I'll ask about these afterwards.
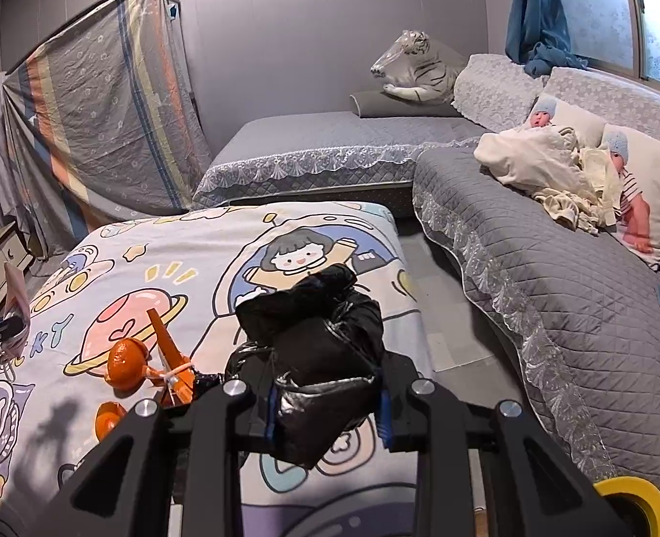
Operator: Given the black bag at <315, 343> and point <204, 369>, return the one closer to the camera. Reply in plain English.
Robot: Between the black bag at <315, 343> and point <204, 369>, the one that comes first in depth is the black bag at <315, 343>.
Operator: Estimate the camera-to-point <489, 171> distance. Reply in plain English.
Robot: Point <489, 171> sits 35 inches from the camera.
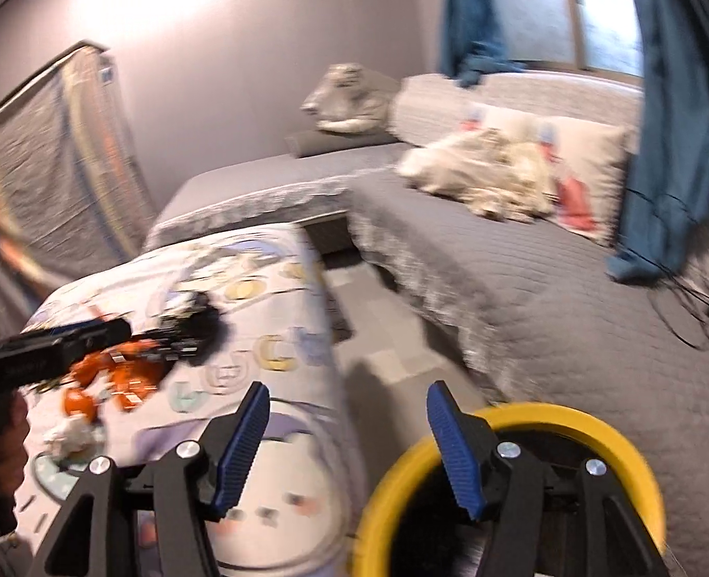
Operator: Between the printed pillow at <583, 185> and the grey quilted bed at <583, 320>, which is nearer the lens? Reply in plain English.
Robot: In the comparison between the grey quilted bed at <583, 320> and the printed pillow at <583, 185>, the closer to the camera is the grey quilted bed.
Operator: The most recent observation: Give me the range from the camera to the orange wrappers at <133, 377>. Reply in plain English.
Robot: The estimated depth of the orange wrappers at <133, 377> from the camera is 11 inches.
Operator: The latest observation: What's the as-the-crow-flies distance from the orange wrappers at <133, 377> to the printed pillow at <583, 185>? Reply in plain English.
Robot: In the real scene, the orange wrappers at <133, 377> and the printed pillow at <583, 185> are separated by 43 inches, point to point.
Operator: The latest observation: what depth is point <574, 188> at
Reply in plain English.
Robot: The estimated depth of point <574, 188> from the camera is 29 inches.
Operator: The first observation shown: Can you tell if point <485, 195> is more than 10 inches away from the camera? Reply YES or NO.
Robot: YES
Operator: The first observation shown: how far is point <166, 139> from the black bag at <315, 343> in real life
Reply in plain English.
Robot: In the real scene, the black bag at <315, 343> and point <166, 139> are separated by 71 inches, point to point.
